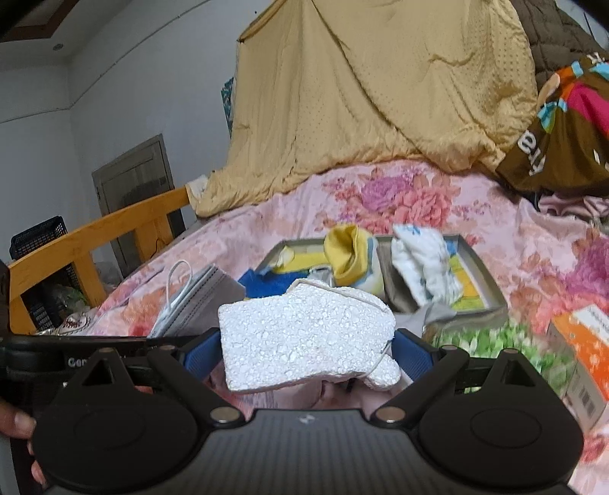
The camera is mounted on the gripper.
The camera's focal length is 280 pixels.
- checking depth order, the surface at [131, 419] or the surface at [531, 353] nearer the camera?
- the surface at [131, 419]
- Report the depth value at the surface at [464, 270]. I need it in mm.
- 415 mm
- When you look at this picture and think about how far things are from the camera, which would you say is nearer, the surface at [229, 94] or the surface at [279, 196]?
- the surface at [279, 196]
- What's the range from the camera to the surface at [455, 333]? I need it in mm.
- 235 mm
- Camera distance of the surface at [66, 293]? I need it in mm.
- 1568 mm
